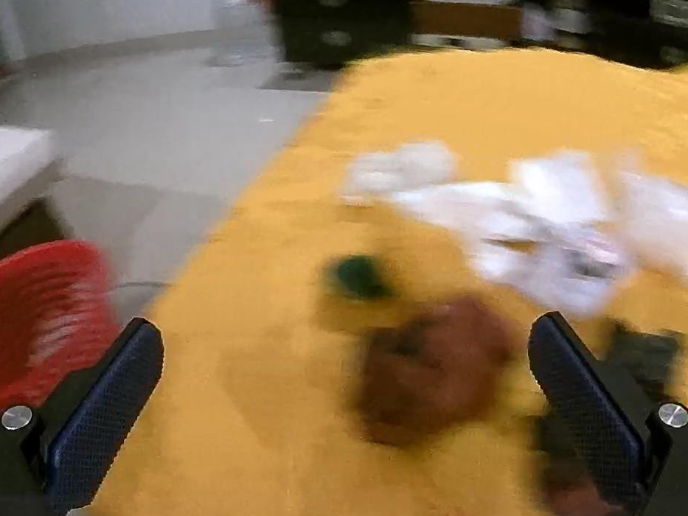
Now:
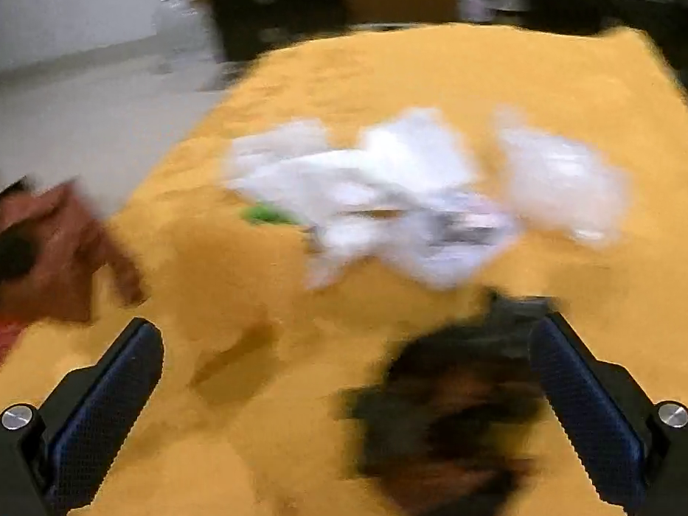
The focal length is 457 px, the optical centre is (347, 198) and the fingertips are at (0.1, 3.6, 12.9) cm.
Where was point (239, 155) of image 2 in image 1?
[364, 171]
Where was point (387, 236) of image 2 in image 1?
[524, 267]
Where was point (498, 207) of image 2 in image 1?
[619, 245]
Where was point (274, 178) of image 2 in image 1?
[417, 201]
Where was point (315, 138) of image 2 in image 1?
[449, 163]
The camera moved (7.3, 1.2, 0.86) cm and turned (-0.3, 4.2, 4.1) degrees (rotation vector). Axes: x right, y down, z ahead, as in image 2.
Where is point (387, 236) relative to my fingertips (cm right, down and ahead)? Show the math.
In image 1: (524, 267)
Lens distortion: too large to triangulate
Estimated depth: about 26.8 cm
Right of the camera = (x - centre x) * depth / focal length = (387 - 347) * 26.8 / 457 = 2.3 cm
Down from the camera = (y - centre y) * depth / focal length = (236 - 198) * 26.8 / 457 = 2.2 cm
Offset = (right, down, depth) - fingertips = (2.3, 2.2, 26.8) - (0.1, 3.6, 12.9) = (2.2, -1.4, 13.9) cm
Would closing now pinch that exact spot? no
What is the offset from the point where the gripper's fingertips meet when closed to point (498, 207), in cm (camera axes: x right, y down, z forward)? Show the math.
In image 1: (619, 245)
Lens distortion: too large to triangulate
Estimated depth: about 27.9 cm
Right of the camera: about 9.6 cm
Down from the camera: about 0.6 cm
Offset = (right, down, depth) - fingertips = (9.6, 0.6, 27.9) - (0.1, 3.6, 12.9) = (9.5, -3.0, 15.0) cm
Would closing now pinch that exact spot? no
